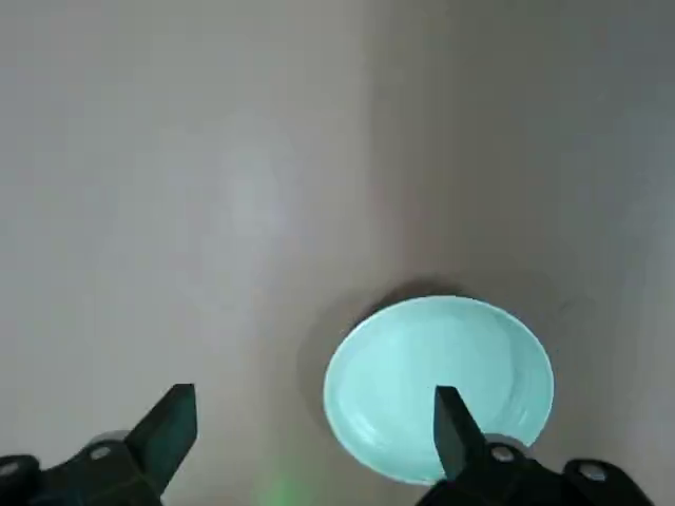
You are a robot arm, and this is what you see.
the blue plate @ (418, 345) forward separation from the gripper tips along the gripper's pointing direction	19.5 centimetres.
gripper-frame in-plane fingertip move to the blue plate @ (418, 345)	Right 7.3 centimetres / down 4.9 centimetres.
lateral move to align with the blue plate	Right 7.3 centimetres.
